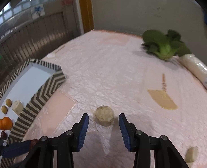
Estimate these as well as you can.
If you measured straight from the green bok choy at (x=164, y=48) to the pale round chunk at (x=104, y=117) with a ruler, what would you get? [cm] 26.6 centimetres.
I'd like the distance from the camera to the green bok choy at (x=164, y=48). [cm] 20.8 centimetres.
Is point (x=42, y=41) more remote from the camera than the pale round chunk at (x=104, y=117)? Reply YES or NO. YES.
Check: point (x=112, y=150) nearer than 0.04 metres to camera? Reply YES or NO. NO.
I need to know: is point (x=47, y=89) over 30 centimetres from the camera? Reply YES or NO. NO.
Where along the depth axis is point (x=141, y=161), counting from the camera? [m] 0.038 metres.
